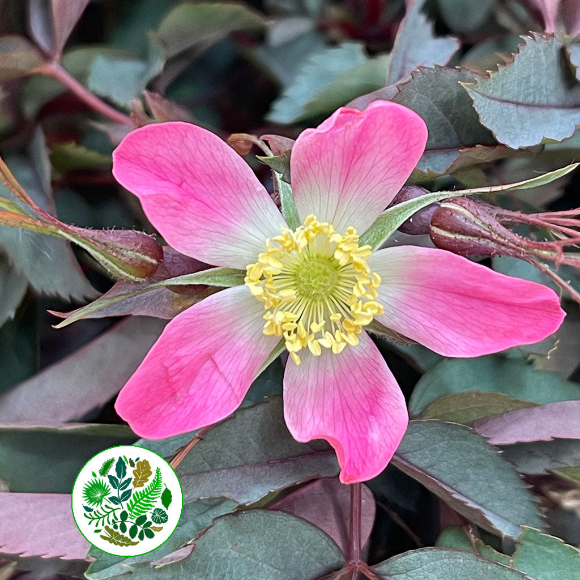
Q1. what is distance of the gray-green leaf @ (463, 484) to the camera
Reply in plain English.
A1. About 3.2 in from the camera.

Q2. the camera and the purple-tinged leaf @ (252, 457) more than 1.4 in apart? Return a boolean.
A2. true

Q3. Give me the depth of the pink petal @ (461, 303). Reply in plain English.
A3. About 3.0 in from the camera.

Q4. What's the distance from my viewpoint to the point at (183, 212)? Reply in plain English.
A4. That's 3.0 in.

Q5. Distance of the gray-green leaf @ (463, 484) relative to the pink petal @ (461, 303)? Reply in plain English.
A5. approx 0.6 in

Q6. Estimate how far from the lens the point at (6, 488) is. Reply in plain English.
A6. 3.5 in, roughly.

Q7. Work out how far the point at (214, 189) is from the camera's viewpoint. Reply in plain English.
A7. Somewhere near 3.0 in.

